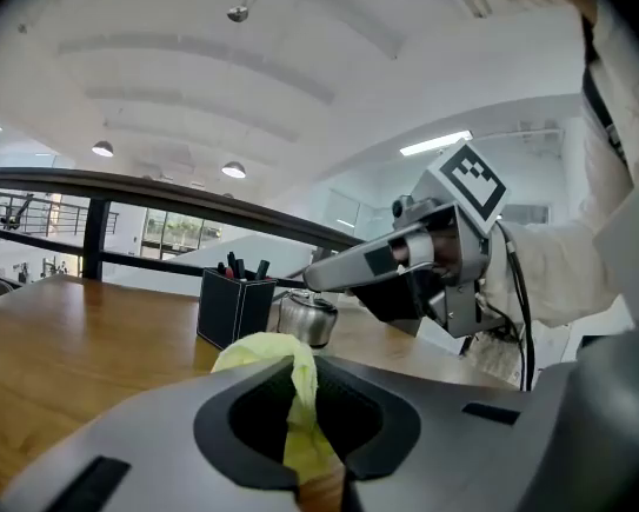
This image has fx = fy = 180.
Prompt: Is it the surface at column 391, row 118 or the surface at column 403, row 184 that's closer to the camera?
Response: the surface at column 391, row 118

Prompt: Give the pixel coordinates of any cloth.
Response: column 305, row 381

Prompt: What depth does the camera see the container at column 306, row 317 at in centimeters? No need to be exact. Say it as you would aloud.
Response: fourteen centimetres

